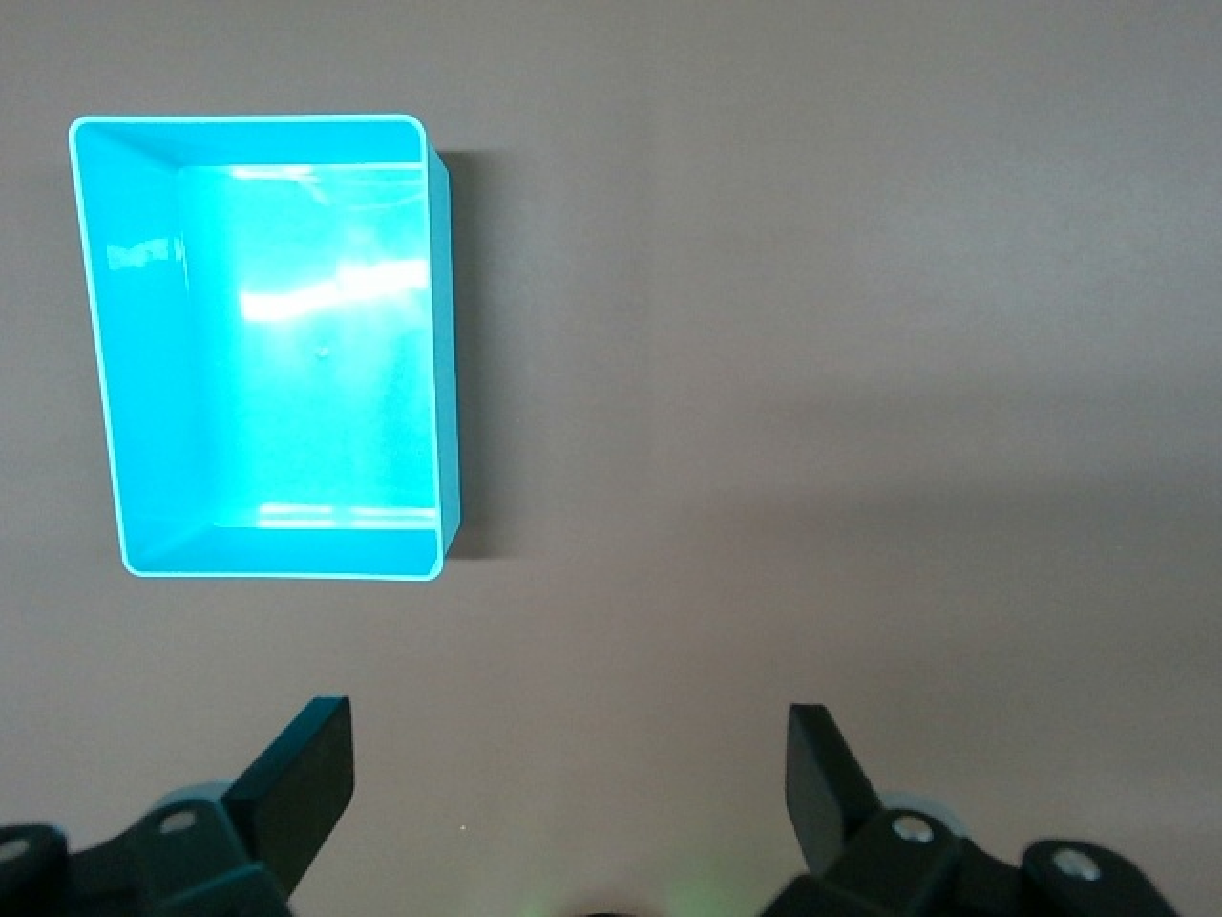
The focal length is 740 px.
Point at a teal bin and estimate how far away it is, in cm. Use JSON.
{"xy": [270, 272], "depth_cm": 59.9}
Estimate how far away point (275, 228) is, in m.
0.592
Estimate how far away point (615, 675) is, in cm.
65.7
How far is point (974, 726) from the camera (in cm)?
65.9
